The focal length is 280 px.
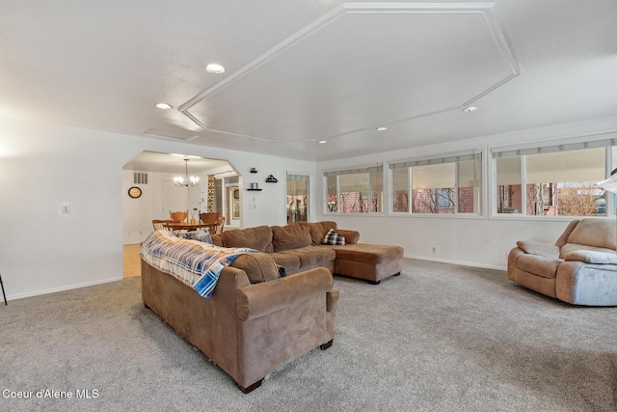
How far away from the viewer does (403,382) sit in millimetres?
1818

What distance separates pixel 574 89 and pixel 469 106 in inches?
36.1

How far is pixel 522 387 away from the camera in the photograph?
1767 mm

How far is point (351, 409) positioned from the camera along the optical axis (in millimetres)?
1576

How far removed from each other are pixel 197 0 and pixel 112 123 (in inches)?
120

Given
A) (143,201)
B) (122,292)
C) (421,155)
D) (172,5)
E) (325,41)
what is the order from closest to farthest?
(172,5) → (325,41) → (122,292) → (421,155) → (143,201)

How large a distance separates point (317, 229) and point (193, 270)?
3.33 metres

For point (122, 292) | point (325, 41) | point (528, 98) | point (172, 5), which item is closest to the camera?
point (172, 5)

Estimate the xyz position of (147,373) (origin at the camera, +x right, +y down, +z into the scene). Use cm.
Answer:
(-110, 115, 193)

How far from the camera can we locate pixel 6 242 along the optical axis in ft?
11.6

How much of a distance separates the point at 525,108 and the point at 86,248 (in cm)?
612

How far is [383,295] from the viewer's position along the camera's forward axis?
139 inches

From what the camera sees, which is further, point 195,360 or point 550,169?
point 550,169

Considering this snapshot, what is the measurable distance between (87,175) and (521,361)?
17.7 ft

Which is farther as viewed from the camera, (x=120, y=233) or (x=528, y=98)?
(x=120, y=233)

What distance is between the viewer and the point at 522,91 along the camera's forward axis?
2.86 m

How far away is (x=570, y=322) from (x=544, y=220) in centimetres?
221

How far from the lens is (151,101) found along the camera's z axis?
9.84 feet

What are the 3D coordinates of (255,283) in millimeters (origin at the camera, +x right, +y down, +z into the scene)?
(-341, 500, 1831)

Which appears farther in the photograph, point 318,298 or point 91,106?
point 91,106

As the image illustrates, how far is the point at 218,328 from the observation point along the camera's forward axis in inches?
74.4

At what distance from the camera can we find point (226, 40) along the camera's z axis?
6.20 feet

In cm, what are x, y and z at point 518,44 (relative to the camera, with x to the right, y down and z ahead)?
(149, -114, 201)
